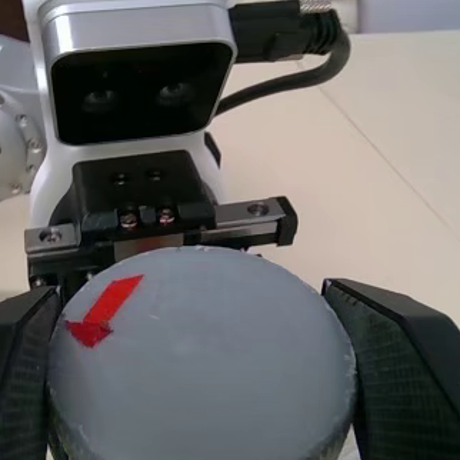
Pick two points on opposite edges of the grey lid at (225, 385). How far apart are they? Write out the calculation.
True size ~ 4.5 cm
Edge pixels: (49, 385), (353, 385)
Size in pixels = 353 - 49 = 304 px
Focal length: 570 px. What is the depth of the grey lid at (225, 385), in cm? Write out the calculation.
Distance = focal length * true size / size in pixels = 570 * 4.5 / 304 = 8.4 cm
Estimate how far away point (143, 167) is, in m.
0.161
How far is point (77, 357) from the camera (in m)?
0.086
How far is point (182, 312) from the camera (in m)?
0.090
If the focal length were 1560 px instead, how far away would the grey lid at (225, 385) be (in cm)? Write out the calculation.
Distance = focal length * true size / size in pixels = 1560 * 4.5 / 304 = 23.1 cm
